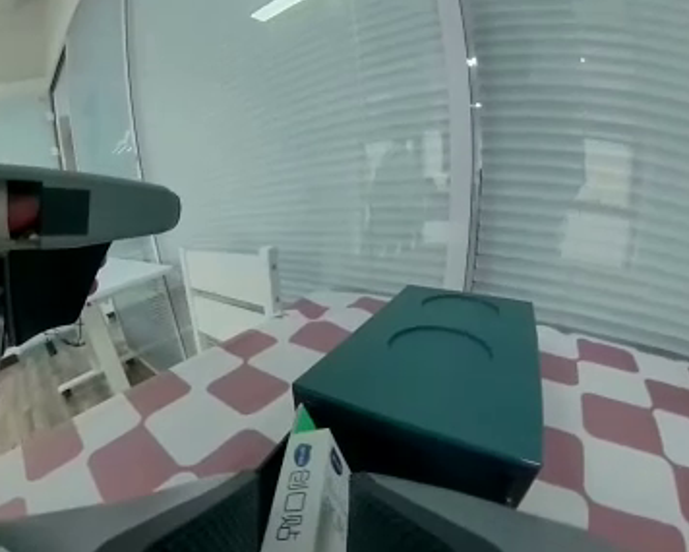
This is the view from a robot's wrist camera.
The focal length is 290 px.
(1) What's the camera's distance to the point at 537,446?
Solution: 11.9 cm.
(2) How far are the teal box located at 440,380 and the point at 537,446 from each other?
Solution: 7.0 cm.
(3) What is the direct line distance between the point at 380,279 and the point at 237,272?
Solution: 28.3 cm.
